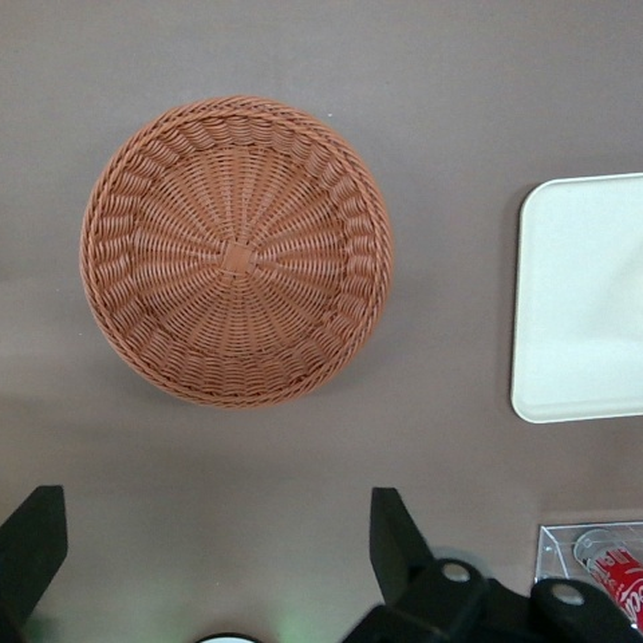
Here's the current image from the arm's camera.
What's the forward offset of the basket at (235,252) from the fingertips along the tool axis?
About 0.380 metres.

Is the gripper's aim off the basket at (235,252) by no more than 0.04 metres? (yes/no)
No.

